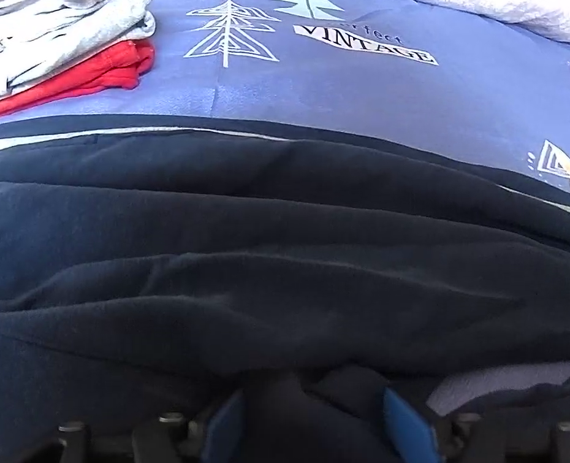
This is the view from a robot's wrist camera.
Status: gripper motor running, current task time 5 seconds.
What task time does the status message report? The reported task time is 5 seconds.
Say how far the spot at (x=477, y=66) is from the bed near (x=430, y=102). About 17.6 cm, straight-line.
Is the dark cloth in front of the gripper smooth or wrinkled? Wrinkled
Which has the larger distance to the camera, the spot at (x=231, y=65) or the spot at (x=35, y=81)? It would be the spot at (x=231, y=65).
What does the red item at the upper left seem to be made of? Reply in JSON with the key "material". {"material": "fabric"}
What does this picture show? A large piece of dark fabric is spread in front of the gripper on a blue printed sheet, with some other cloth items near the top corners.
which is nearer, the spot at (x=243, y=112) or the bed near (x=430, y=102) The spot at (x=243, y=112), it seems.
